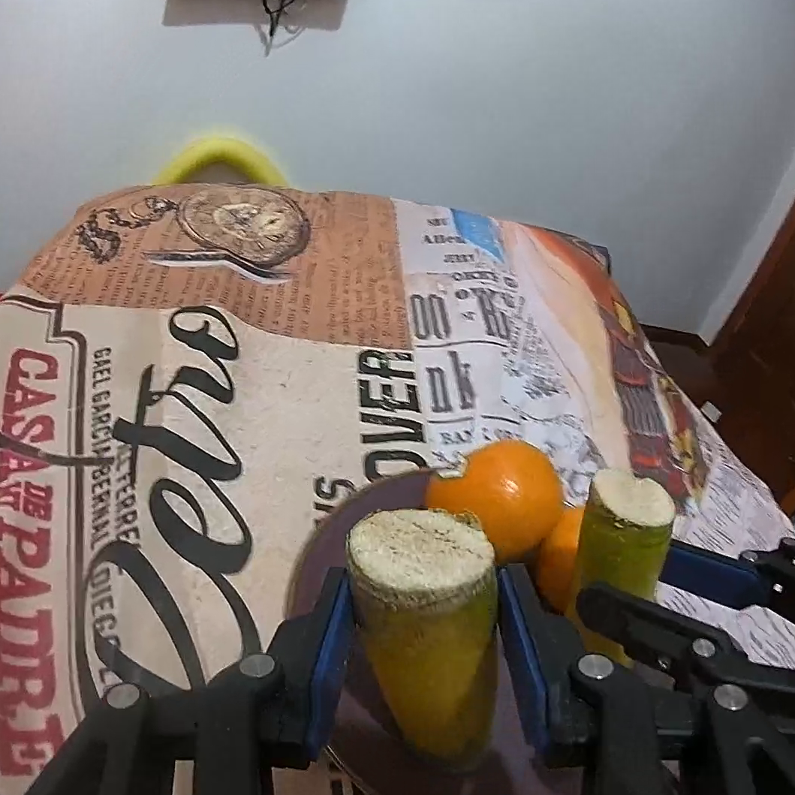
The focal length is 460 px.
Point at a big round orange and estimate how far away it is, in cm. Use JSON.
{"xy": [509, 483], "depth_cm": 20.1}
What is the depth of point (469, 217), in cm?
46.7
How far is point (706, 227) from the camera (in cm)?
145.6
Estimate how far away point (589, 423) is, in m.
0.336
